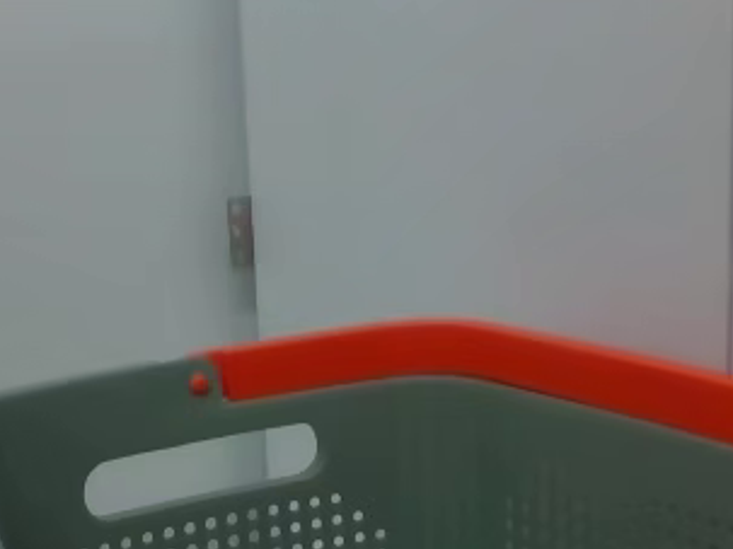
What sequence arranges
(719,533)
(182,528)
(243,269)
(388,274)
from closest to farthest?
(719,533) < (182,528) < (388,274) < (243,269)

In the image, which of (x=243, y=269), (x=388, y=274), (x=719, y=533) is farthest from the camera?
(x=243, y=269)

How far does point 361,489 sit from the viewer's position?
2.088 ft

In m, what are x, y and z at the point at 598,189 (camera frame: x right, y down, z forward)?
(0.091, -0.033, 0.596)

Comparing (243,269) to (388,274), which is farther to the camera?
(243,269)

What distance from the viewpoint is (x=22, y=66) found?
78.2 centimetres

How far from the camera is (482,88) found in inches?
25.43

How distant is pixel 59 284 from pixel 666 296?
373 mm

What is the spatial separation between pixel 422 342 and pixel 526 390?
53mm

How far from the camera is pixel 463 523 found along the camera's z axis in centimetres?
63.9

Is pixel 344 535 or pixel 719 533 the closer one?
pixel 719 533

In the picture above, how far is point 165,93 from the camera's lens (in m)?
0.816

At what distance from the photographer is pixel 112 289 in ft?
2.713

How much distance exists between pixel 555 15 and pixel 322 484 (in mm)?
215

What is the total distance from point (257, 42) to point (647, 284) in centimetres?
29.6

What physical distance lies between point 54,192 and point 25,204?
0.057 feet

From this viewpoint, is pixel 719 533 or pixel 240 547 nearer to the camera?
pixel 719 533

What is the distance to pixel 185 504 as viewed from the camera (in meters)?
0.600

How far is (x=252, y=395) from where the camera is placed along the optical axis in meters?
0.607

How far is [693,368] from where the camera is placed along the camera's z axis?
53.9cm

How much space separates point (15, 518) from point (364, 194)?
0.849ft

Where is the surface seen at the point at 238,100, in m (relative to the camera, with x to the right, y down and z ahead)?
(-0.072, -0.098, 0.834)

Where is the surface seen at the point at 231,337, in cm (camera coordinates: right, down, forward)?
(-8.0, 3.7, 86.1)
